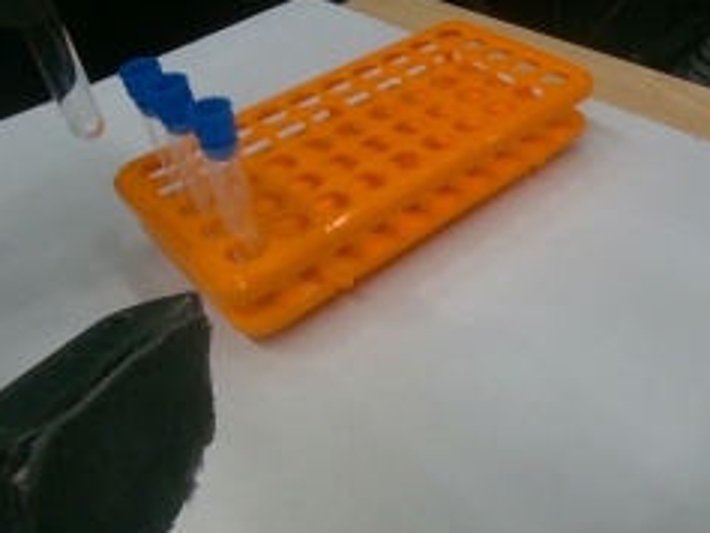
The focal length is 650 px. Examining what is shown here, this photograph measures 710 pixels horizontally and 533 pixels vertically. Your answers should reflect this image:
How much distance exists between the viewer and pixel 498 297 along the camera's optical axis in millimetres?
311

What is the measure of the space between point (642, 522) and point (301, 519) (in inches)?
4.95

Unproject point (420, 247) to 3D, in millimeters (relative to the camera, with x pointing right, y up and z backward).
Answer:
(36, 10, -347)

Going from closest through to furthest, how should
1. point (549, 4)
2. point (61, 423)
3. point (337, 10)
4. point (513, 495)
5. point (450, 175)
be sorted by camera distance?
point (61, 423) → point (513, 495) → point (450, 175) → point (337, 10) → point (549, 4)

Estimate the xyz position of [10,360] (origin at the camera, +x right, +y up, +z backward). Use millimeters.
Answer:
(-160, -45, -337)

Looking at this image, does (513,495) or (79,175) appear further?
(79,175)

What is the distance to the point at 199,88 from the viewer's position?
520 millimetres

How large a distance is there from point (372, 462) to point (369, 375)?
4.4 cm

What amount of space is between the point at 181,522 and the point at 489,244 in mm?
193

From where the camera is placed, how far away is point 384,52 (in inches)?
16.28

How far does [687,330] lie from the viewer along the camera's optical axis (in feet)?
0.904

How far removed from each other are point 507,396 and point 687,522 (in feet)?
0.278

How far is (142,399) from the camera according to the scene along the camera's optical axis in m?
0.074

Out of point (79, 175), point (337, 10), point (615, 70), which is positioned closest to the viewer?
point (79, 175)

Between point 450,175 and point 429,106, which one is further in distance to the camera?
point 429,106

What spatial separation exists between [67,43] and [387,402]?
18.3cm

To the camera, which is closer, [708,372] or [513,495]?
[513,495]

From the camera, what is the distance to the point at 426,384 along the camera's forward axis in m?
0.282

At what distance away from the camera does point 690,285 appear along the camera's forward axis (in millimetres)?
294

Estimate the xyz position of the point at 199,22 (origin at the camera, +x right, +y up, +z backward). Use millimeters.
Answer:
(-263, 426, -1201)

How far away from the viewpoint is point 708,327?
0.275 metres

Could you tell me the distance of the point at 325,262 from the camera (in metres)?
0.305

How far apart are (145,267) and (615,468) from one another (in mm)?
261
